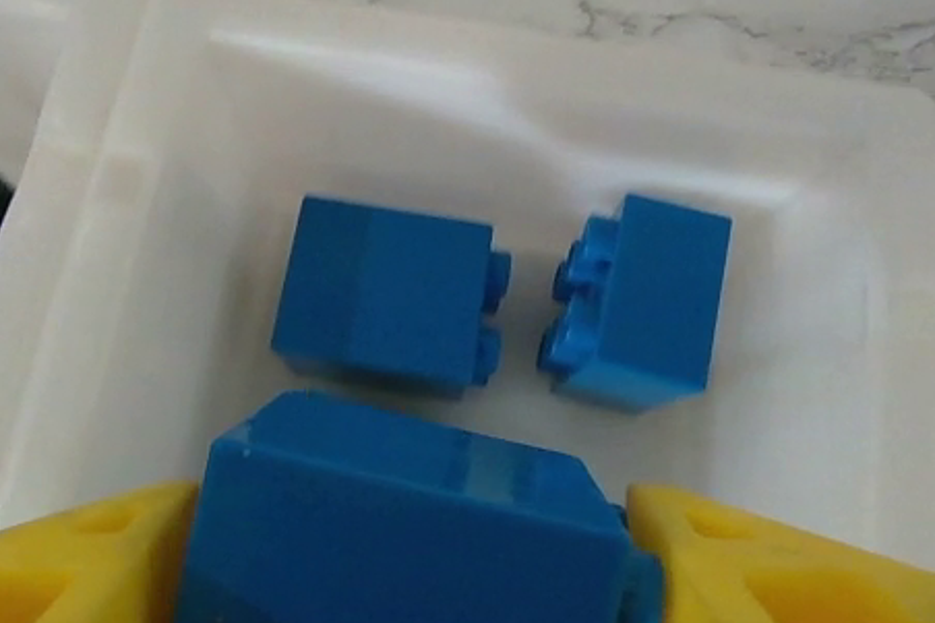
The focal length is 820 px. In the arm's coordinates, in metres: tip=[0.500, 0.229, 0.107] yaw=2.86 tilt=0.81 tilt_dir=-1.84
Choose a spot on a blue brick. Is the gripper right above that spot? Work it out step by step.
Blue brick: pixel (389, 288)
Going straight down, the gripper lands at: (410, 528)
Error right in the image ≈ -0.005 m
Error up in the image ≈ 0.043 m
Image right, in the arm's axes = (cos(yaw), sin(yaw)) = (cos(2.86), sin(2.86)) = (-0.961, 0.278)
Image up, in the arm's axes = (-sin(yaw), cos(yaw)) = (-0.278, -0.961)
Move = error right × image right + error up × image up = -0.005 × (-0.961, 0.278) + 0.043 × (-0.278, -0.961) = (-0.007, -0.043) m
Goal = tip + move = (0.500, 0.229) + (-0.007, -0.043) = (0.493, 0.186) m
Distance to move = √((-0.007)² + (-0.043)²) = 0.044 m
Lined up (within 0.02 m)? 0.044 ≥ 0.02, so no
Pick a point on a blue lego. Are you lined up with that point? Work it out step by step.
Blue lego: pixel (379, 557)
Going straight down, the gripper lands at: (410, 528)
Error right in the image ≈ -0.002 m
Error up in the image ≈ -0.003 m
Image right, in the arm's axes = (cos(yaw), sin(yaw)) = (cos(2.86), sin(2.86)) = (-0.961, 0.278)
Image up, in the arm's axes = (-sin(yaw), cos(yaw)) = (-0.278, -0.961)
Move = error right × image right + error up × image up = -0.002 × (-0.961, 0.278) + (-0.003) × (-0.278, -0.961) = (0.003, 0.002) m
Goal = tip + move = (0.500, 0.229) + (0.003, 0.002) = (0.503, 0.231) m
Distance to move = √(0.003² + 0.002²) = 0.004 m
Lined up (within 0.02 m)? 0.004 < 0.02, so yes
